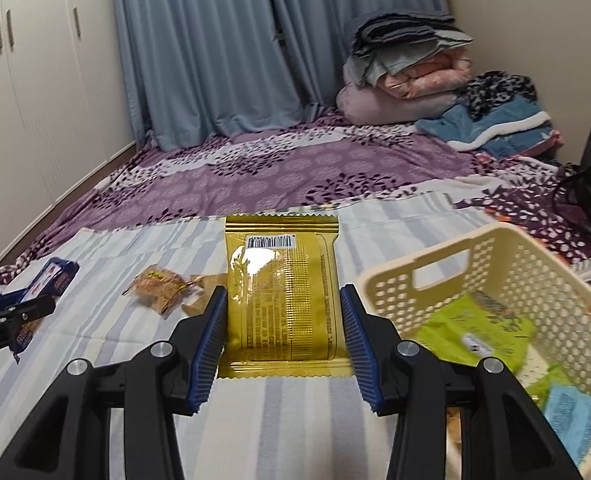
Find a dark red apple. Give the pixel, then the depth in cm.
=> dark red apple not visible
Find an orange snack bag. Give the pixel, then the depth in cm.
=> (155, 284), 39.6 centimetres
